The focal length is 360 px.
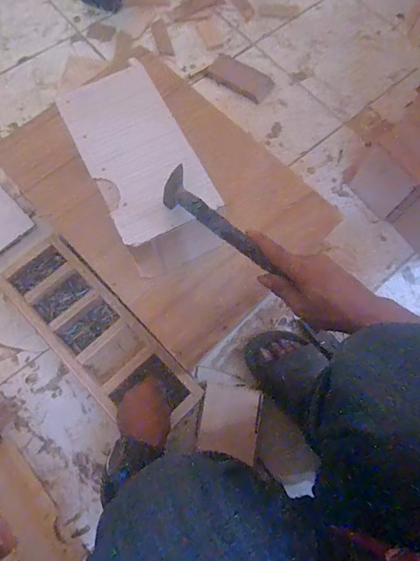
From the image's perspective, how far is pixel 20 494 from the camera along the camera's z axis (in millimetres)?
544

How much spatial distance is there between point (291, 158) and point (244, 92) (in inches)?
7.66

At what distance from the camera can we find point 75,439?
1.924 feet

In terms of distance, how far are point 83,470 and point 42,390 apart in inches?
5.81

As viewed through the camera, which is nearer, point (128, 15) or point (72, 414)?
point (72, 414)

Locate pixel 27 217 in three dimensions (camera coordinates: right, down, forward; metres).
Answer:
(-0.356, -0.122, 0.694)

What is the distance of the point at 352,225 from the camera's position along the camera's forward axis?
0.700 metres

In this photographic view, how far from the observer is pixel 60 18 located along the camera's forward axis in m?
0.864

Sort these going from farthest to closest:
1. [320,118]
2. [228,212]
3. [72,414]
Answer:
[320,118] > [72,414] > [228,212]

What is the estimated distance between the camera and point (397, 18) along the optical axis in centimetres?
86.5

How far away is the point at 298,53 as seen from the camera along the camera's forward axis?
0.826 metres

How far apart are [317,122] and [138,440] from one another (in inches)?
28.46

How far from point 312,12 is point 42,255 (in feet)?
2.755

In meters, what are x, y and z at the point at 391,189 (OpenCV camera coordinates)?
(0.335, -0.168, 0.659)

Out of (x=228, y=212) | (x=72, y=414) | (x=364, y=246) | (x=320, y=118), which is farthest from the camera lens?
(x=320, y=118)

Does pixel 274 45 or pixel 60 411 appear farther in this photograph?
pixel 274 45

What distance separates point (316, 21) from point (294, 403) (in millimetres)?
872

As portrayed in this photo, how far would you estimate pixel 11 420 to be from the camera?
595 millimetres

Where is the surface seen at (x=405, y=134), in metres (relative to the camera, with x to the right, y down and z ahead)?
(0.316, -0.236, 0.575)

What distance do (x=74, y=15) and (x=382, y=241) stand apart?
89.0cm

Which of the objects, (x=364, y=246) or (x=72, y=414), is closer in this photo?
(x=72, y=414)

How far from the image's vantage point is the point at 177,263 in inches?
20.92

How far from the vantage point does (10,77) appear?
80.9 cm
